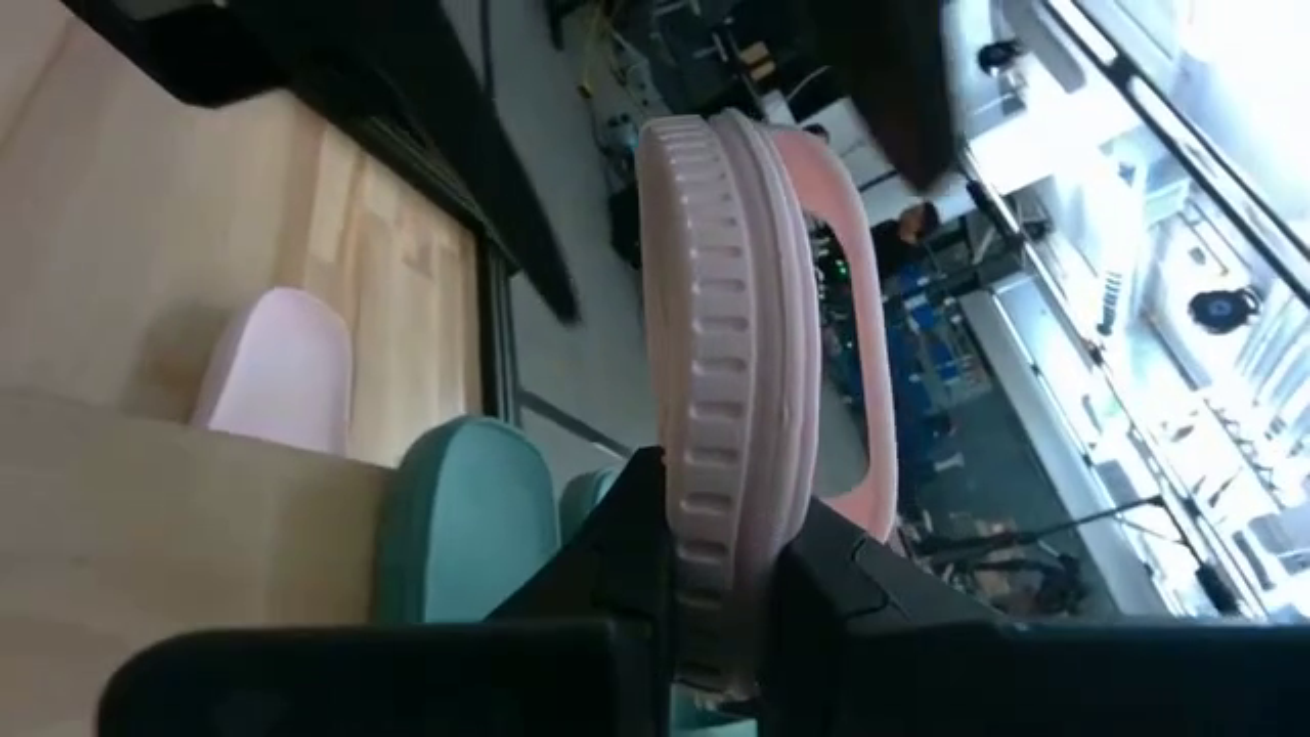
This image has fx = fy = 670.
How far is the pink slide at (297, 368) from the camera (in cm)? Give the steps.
True size ~ 8.1 cm
Endpoints: (213, 350), (351, 380)
Apparent size = sqrt((351 - 213)**2 + (380 - 350)**2) = 141 px
Distance = focal length * true size / apparent size = 670 * 8.1 / 141 = 38.5 cm
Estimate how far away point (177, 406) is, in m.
0.357
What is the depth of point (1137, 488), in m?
4.117
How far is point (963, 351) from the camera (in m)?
4.690
